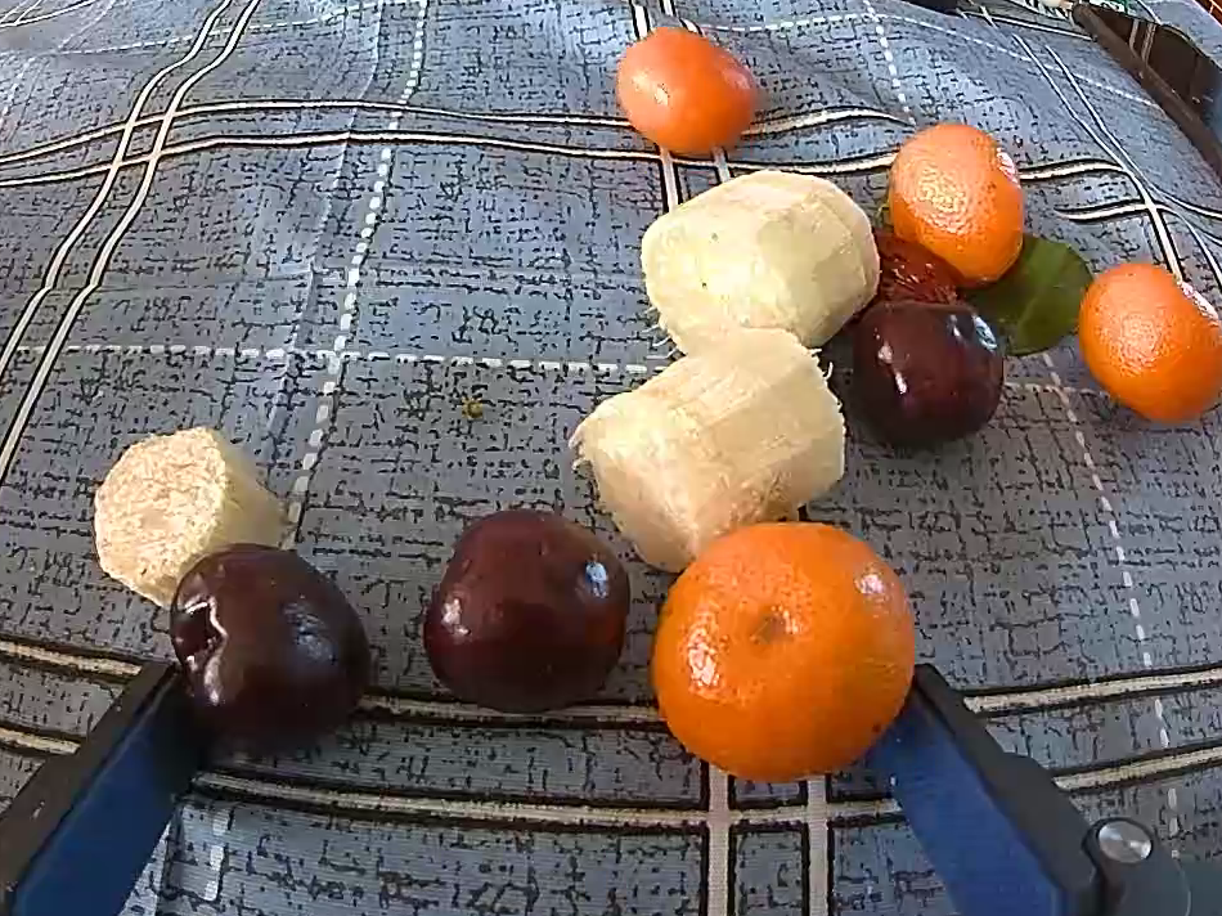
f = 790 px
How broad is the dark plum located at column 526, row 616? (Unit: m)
I'd say 0.025 metres.

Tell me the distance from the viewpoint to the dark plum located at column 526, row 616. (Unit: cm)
The camera is 10.0 centimetres from the dark plum located at column 526, row 616.

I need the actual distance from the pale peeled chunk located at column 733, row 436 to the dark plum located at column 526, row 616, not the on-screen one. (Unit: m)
Straight line: 0.038 metres.

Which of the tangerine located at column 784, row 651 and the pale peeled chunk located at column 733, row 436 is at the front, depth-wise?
The tangerine sits closer.

